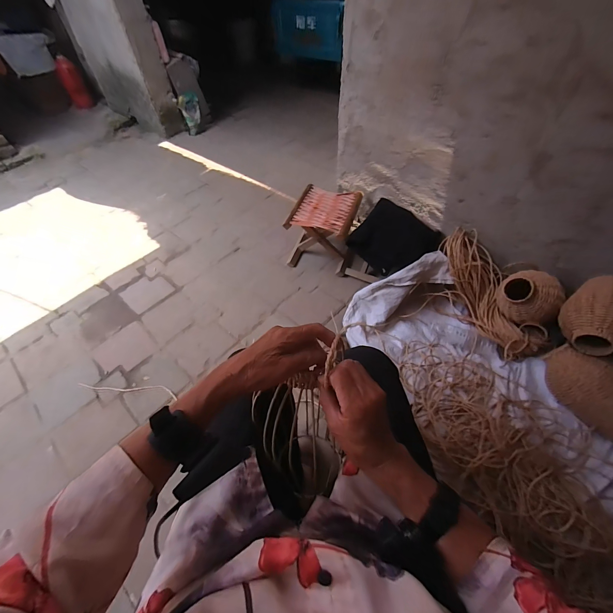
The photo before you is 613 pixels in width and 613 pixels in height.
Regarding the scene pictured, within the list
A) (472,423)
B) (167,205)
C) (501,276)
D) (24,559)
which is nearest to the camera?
(24,559)

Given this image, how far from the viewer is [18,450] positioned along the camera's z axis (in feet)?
2.942

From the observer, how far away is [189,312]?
1204mm

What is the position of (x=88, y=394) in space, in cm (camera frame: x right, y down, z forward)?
(-75.4, 30.3, 99.8)

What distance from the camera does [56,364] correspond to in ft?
3.514

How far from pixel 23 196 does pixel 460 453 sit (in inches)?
106.04

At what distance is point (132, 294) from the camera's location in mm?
1282

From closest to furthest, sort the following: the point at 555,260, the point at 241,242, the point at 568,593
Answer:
the point at 568,593, the point at 555,260, the point at 241,242

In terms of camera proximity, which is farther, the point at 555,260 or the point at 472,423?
the point at 555,260

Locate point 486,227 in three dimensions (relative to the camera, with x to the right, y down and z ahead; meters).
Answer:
(0.679, -0.297, 1.089)

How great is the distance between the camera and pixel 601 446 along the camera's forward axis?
2.876 ft

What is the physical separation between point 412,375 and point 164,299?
104.4 centimetres

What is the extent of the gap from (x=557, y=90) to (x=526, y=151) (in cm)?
15.8

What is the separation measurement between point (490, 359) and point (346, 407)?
955mm

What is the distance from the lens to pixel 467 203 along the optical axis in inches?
43.04

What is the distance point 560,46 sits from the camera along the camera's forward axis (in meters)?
0.703

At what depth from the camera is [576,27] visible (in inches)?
26.32

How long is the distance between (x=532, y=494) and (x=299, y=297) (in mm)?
938

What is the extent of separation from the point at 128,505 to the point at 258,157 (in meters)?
2.271

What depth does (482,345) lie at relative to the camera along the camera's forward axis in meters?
1.050

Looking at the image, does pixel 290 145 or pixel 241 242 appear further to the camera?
pixel 290 145

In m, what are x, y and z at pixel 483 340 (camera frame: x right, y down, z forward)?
(0.642, 0.125, 1.048)

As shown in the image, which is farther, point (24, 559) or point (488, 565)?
point (488, 565)
